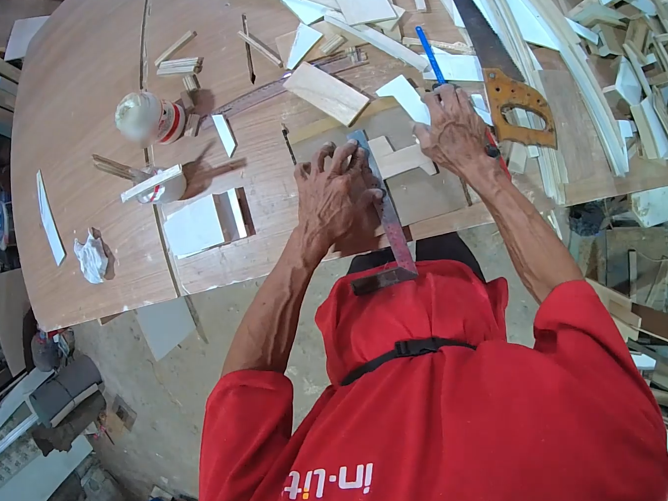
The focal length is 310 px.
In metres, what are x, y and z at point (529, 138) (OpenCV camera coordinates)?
(0.314, -0.190, 0.399)

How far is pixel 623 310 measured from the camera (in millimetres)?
846

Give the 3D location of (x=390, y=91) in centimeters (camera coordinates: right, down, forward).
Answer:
(8.3, -25.3, 43.0)

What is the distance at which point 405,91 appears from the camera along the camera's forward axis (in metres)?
0.425

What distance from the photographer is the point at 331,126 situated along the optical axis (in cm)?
46.6

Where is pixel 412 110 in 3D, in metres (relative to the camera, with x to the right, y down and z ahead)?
(0.118, -0.222, 0.431)

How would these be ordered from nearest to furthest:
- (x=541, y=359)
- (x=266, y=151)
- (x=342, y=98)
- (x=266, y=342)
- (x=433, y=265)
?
(x=541, y=359) < (x=266, y=342) < (x=342, y=98) < (x=266, y=151) < (x=433, y=265)

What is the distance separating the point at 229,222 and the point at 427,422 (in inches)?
16.86

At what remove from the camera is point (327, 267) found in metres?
1.265

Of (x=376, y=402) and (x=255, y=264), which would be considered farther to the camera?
(x=255, y=264)

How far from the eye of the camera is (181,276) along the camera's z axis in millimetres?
549

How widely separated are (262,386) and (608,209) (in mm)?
1648

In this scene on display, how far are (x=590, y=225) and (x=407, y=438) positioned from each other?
1466 mm

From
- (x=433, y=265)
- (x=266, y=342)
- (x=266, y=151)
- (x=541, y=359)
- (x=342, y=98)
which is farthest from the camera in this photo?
(x=433, y=265)

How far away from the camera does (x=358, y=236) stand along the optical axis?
0.483 metres

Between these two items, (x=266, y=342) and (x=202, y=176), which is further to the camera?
(x=202, y=176)

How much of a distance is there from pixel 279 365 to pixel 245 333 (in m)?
0.056

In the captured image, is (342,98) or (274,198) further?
(274,198)

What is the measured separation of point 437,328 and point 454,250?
0.373m

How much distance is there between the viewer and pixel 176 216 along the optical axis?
0.485m

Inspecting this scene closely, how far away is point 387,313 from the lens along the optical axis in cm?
42.5

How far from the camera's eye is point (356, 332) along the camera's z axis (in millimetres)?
429

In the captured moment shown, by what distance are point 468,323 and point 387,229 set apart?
0.190 m
